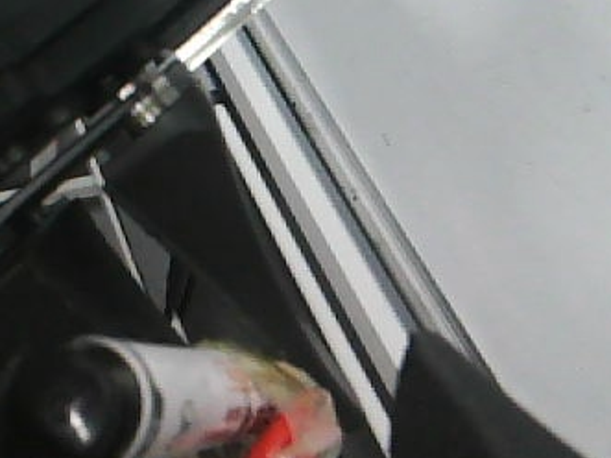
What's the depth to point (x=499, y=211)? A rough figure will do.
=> About 32 centimetres from the camera.
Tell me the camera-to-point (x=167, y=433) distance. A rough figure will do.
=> It's roughly 11 centimetres from the lens.
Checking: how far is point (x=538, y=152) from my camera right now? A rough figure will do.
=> It's roughly 29 centimetres from the lens.
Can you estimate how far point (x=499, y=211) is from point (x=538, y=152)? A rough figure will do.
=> I'd say 3 centimetres.
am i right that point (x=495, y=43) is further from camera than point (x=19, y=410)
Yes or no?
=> Yes
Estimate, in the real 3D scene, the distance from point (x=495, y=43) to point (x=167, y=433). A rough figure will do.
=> 22 centimetres
